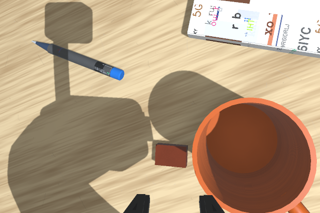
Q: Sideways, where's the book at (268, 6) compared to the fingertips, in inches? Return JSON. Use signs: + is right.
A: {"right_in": 3.3}
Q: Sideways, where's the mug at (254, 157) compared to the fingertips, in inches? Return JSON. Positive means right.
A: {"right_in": 2.9}
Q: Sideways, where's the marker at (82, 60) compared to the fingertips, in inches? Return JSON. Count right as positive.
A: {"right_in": -3.9}
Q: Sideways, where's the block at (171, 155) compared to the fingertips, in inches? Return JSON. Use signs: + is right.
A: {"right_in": -0.1}
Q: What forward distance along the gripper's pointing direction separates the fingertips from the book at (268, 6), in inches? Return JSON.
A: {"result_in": 5.9}
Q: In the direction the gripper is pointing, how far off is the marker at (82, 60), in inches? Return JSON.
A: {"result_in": 6.4}
